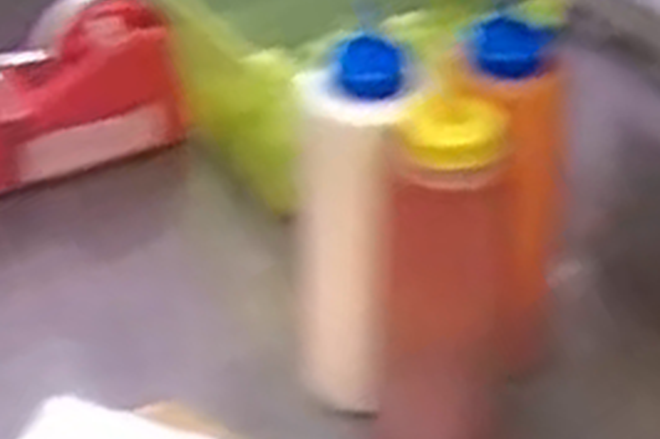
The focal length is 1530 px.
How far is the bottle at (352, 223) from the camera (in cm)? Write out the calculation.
Opposite edges: (367, 29), (322, 404)
Physical span ≈ 17.6 cm
Span in pixels = √((367 − 322)² + (404 − 29)²) = 378 px
Depth = focal length × physical span ÷ span in pixels = 1530 × 17.6 ÷ 378 = 71.2 cm
